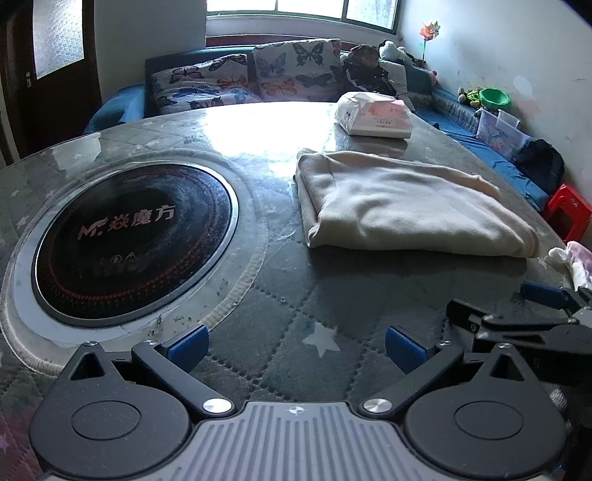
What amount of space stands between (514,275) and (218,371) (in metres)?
0.295

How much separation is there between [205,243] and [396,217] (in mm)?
163

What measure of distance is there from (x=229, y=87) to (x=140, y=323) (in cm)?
166.9

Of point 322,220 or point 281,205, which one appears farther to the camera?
point 281,205

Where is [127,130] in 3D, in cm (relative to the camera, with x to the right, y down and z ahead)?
(-31.3, -23.8, 39.3)

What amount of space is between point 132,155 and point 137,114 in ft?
3.422

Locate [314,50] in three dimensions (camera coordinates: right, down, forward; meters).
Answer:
(0.108, -1.372, 1.415)

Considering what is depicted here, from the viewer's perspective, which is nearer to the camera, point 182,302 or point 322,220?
point 182,302

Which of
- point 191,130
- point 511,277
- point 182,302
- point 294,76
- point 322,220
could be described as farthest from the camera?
point 294,76

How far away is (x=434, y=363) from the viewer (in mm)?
80

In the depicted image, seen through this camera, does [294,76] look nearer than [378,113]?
No

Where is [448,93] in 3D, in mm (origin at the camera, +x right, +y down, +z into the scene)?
(1324, -1467, 1816)

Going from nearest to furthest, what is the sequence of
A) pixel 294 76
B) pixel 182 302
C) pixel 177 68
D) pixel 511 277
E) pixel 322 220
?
1. pixel 182 302
2. pixel 322 220
3. pixel 511 277
4. pixel 177 68
5. pixel 294 76

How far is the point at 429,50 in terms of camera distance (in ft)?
6.077

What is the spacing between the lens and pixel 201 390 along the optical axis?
69mm

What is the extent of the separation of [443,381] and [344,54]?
6.928ft

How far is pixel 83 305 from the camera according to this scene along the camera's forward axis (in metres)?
0.167

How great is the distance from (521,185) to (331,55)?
1.460 meters

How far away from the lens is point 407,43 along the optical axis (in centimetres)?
204.0

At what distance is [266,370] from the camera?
153mm

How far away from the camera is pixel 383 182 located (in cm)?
27.1

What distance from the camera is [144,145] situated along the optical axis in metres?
0.348

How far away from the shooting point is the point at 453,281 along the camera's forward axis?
215mm
